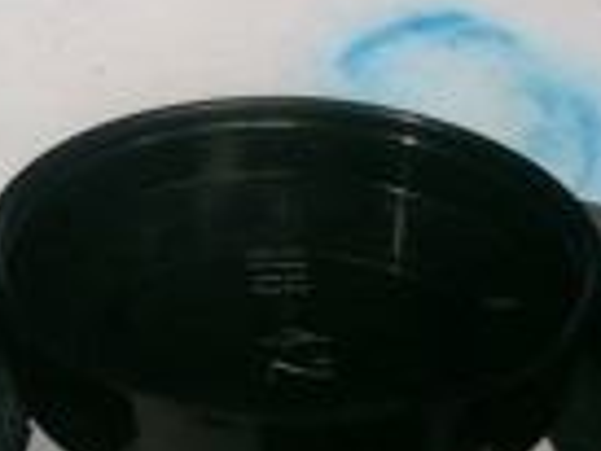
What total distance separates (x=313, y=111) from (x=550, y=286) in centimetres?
2.9

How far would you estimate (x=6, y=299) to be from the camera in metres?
0.077

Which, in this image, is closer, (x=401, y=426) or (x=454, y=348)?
(x=401, y=426)

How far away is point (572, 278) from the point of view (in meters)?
0.086

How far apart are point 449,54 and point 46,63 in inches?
2.92

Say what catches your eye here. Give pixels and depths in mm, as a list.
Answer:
- round black cap (296, 334): 91 mm

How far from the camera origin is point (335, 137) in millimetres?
98

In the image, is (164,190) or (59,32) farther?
(59,32)

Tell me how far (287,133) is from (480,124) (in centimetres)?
7.5

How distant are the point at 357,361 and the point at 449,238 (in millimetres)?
16

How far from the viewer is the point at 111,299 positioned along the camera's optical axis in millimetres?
93

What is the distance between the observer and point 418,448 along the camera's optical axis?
2.60 inches

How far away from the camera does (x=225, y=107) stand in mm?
97

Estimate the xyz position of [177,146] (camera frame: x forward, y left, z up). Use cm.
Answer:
(9.5, 1.2, 0.8)

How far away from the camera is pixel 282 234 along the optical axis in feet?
0.326

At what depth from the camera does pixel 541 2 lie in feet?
0.588

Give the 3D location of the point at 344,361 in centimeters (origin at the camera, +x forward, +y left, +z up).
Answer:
(8.8, -0.4, -1.3)

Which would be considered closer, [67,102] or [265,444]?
[265,444]
